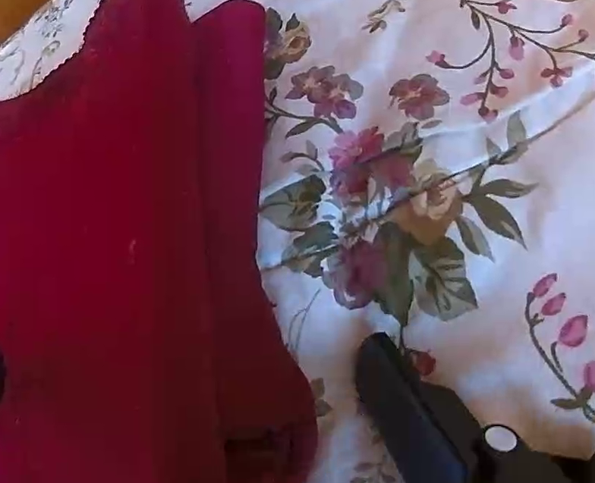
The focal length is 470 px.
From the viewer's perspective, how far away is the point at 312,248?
0.409 ft

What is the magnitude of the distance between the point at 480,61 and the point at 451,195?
0.153 feet

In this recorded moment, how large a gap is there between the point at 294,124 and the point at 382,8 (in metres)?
0.059

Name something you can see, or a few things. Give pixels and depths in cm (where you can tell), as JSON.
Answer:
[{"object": "bedspread", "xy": [520, 90], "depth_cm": 11.8}, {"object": "garment", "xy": [72, 287]}]

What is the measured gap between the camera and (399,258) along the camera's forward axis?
0.374 ft

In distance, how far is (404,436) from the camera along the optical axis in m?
0.088

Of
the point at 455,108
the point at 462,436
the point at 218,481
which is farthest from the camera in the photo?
the point at 455,108

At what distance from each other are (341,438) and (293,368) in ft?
0.071

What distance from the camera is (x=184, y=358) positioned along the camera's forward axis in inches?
4.63

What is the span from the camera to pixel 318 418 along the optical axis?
10.5 centimetres

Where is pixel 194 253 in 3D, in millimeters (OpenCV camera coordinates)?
(-29, 3, 129)

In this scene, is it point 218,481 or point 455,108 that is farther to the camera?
point 455,108

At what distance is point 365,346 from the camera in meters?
0.103

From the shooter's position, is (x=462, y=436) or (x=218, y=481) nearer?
(x=462, y=436)

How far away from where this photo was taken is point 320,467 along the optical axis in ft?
0.329

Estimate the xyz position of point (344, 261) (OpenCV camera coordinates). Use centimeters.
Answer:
(1.2, 0.5, 12.0)

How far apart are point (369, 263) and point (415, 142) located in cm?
3.7

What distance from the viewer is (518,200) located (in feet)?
0.350
